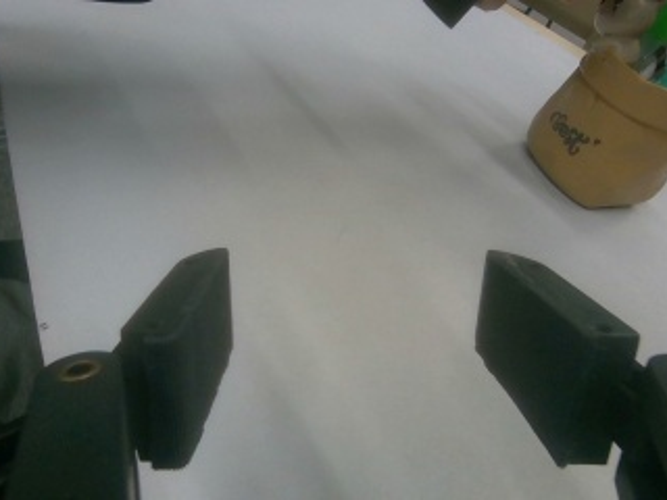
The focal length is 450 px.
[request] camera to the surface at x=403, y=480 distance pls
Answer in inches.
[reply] 5.9
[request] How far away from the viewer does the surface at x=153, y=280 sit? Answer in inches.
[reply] 7.1
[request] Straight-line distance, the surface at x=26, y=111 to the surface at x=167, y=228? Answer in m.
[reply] 0.116
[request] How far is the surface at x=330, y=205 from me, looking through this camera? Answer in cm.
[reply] 23.5
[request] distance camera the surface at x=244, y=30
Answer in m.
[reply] 0.351
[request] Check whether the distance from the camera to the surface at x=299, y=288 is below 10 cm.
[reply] no
